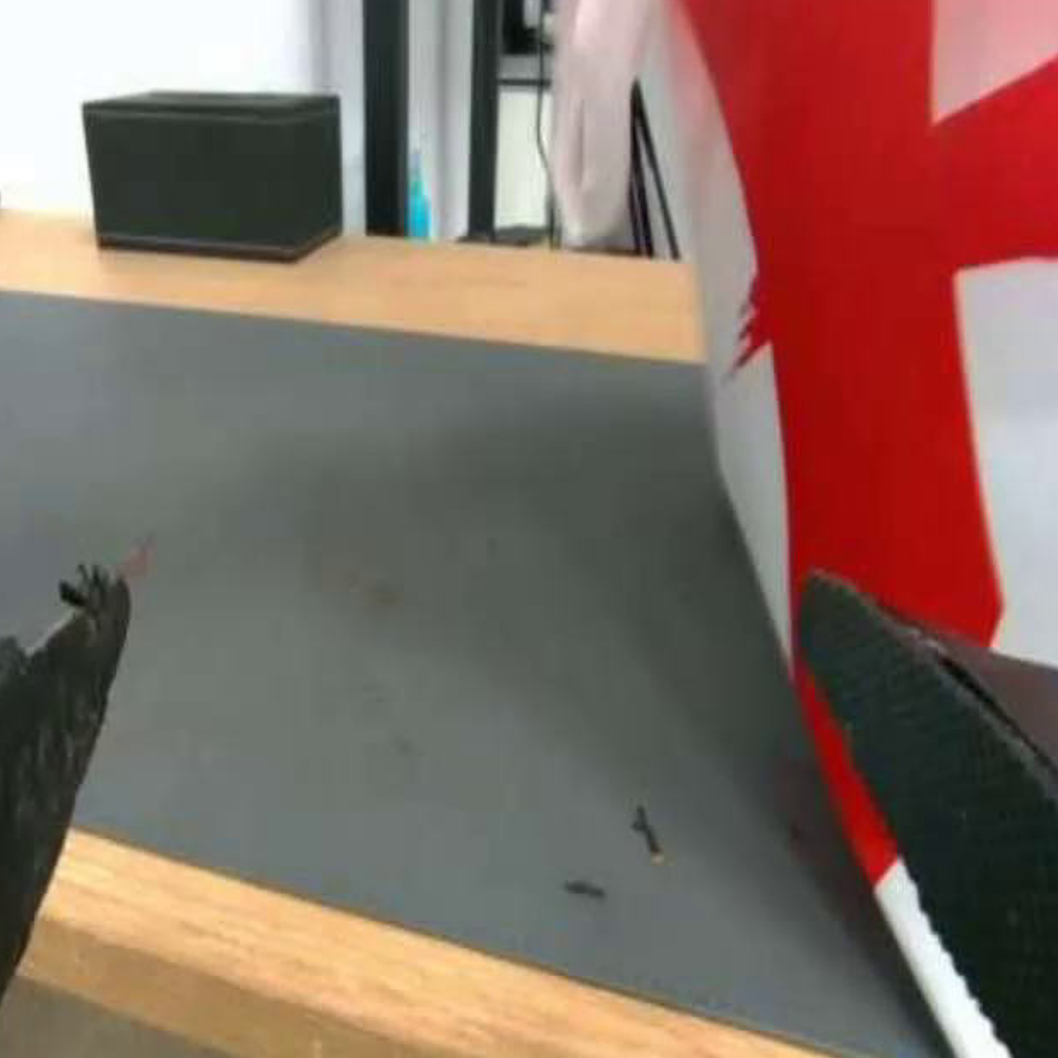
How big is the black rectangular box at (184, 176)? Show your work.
Real size ~ 22.4 cm
Edges: (91, 176), (339, 176)
Apparent size = 339 - 91 = 248 px
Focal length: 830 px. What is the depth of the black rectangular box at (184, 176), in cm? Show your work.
Depth = focal length * real size / apparent size = 830 * 22.4 / 248 = 75.0 cm
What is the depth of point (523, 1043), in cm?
19.5
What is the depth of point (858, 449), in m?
0.200
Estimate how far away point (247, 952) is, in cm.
21.4
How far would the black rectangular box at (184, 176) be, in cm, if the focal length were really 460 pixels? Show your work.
Depth = focal length * real size / apparent size = 460 * 22.4 / 248 = 41.5 cm
